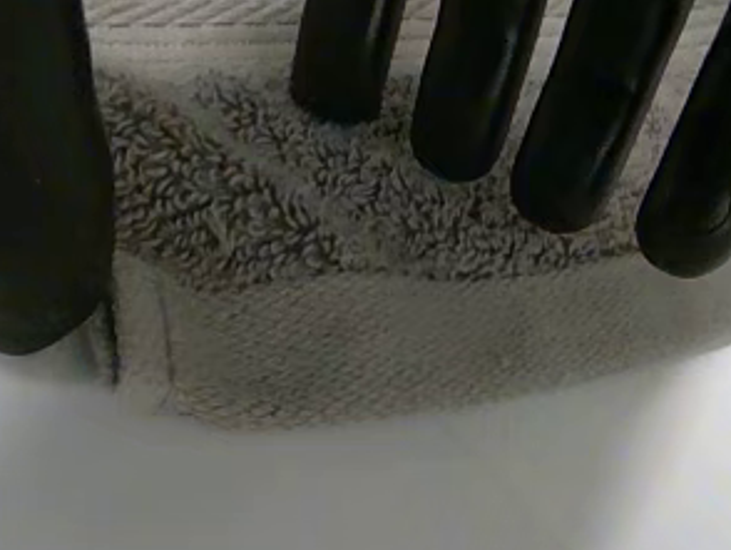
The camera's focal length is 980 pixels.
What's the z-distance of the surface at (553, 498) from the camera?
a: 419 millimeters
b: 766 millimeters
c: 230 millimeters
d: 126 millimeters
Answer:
d
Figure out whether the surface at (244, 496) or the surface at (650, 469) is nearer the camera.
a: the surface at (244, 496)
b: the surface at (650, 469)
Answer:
a
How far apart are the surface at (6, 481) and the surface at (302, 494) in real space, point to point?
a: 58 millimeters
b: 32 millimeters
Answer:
b
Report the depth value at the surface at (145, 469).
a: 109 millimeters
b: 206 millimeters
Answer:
a
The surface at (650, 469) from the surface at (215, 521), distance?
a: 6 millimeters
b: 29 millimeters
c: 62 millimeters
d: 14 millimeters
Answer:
c
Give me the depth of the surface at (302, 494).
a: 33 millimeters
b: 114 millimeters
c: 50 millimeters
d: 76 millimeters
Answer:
b
